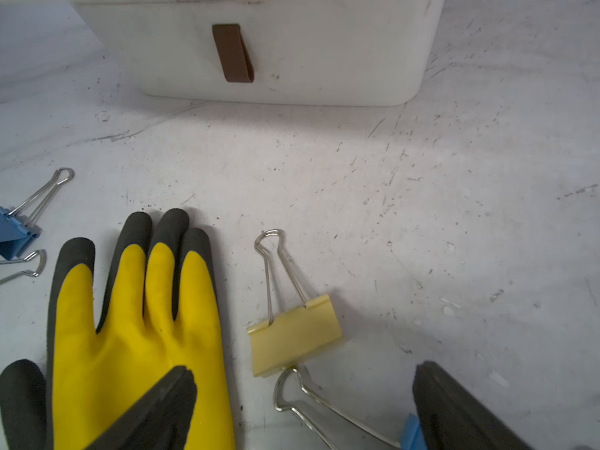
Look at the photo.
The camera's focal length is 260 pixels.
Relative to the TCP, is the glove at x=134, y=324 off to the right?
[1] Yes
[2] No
2
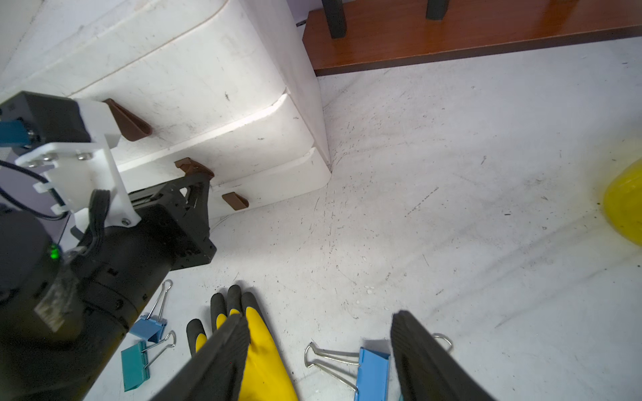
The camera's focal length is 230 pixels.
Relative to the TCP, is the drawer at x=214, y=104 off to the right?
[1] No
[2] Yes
1
